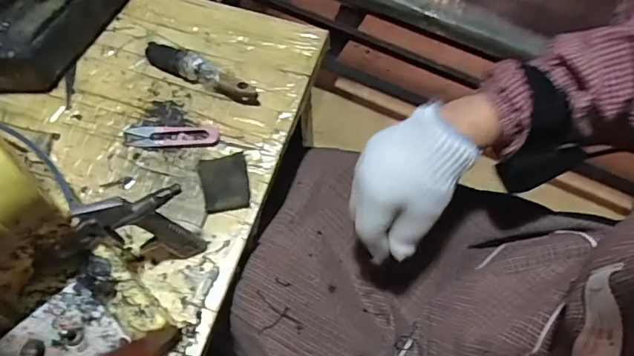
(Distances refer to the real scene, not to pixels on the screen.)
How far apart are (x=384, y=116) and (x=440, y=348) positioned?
0.840 m

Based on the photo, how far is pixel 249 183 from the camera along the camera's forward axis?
0.523 metres

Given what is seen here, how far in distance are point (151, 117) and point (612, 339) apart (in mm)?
472

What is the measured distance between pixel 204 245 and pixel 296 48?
0.263 meters

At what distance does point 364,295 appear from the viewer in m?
0.524

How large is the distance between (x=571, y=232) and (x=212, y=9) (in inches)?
19.02

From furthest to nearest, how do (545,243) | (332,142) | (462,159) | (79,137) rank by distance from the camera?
(332,142) → (79,137) → (545,243) → (462,159)

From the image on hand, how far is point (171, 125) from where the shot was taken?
550 mm

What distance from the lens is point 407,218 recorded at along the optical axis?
16.44 inches

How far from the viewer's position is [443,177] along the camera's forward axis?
404 mm

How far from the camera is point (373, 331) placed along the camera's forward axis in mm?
491

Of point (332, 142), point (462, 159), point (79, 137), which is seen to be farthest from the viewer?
point (332, 142)

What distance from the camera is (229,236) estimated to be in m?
0.498

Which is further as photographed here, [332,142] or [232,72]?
[332,142]

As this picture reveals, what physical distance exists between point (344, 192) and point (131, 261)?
23.6cm

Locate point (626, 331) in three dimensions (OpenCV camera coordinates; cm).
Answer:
(15.7, 7.8, 25.5)

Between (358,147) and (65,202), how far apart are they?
0.809 meters

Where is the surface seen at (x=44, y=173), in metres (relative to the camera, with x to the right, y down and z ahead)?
(-0.252, -0.004, 0.464)

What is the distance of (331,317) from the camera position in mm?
483

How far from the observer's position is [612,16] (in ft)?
2.797

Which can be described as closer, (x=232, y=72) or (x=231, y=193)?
(x=231, y=193)

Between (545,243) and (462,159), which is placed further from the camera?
(545,243)

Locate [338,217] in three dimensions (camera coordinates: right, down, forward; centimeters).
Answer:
(2.4, 4.4, 56.3)
